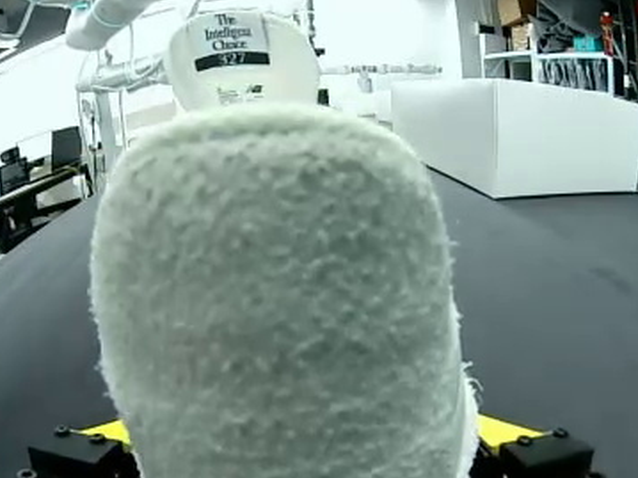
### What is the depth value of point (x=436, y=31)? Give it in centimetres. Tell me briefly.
Looking through the camera, point (x=436, y=31) is about 421.8 cm away.

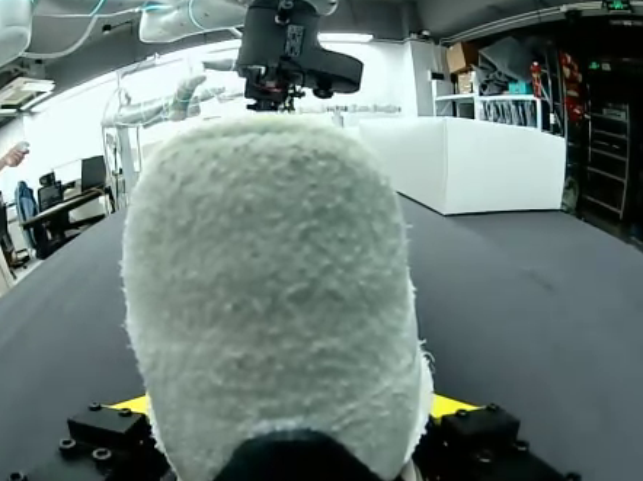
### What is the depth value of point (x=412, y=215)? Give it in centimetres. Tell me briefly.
Looking through the camera, point (x=412, y=215) is about 42.1 cm away.

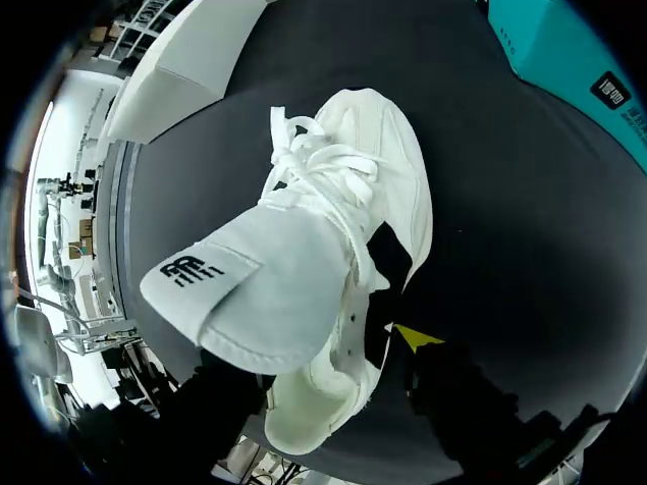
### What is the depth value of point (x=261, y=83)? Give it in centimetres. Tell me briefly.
Looking through the camera, point (x=261, y=83) is about 22.8 cm away.

